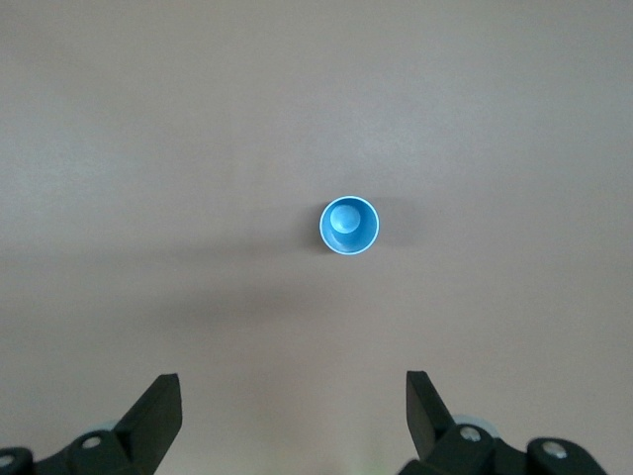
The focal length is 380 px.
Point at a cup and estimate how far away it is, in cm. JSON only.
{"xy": [348, 226], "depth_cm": 59.1}
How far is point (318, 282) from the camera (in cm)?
62.9
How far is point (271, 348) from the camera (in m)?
0.65
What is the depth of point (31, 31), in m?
0.58
